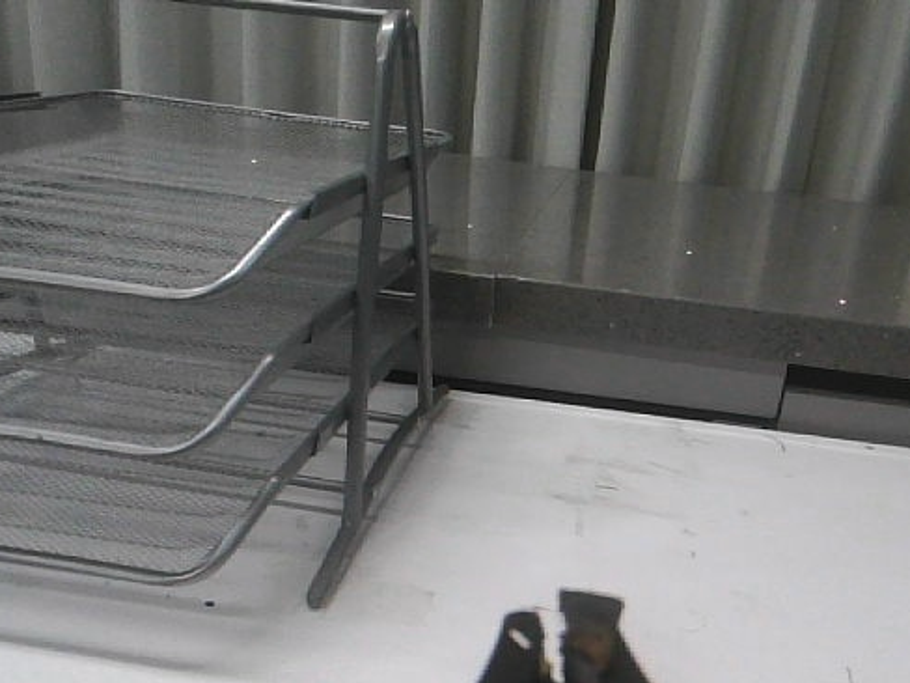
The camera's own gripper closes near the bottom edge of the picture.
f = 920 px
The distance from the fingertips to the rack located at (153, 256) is 34.8 cm.
